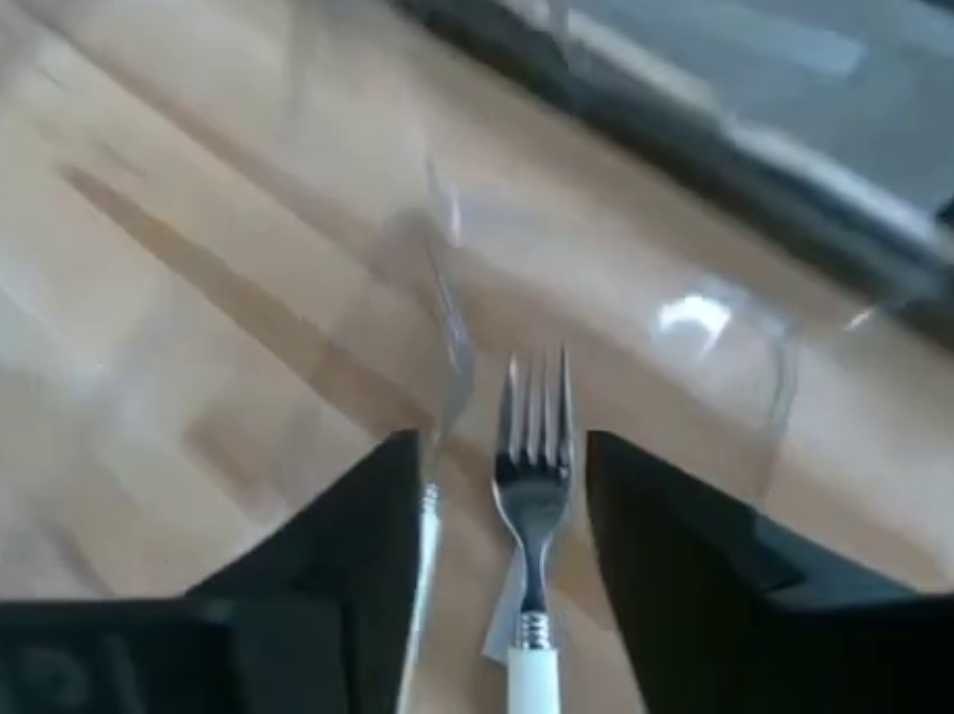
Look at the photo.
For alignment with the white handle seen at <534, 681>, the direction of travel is right.
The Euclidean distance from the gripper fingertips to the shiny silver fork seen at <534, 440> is 10.2 cm.
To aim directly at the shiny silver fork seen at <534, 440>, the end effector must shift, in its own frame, down.
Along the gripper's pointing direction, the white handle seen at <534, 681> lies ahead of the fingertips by 4.7 cm.
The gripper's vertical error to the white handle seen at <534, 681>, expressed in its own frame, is 10.2 cm down.
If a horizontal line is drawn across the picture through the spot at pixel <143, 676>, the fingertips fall above it.
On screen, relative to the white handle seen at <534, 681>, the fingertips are higher.
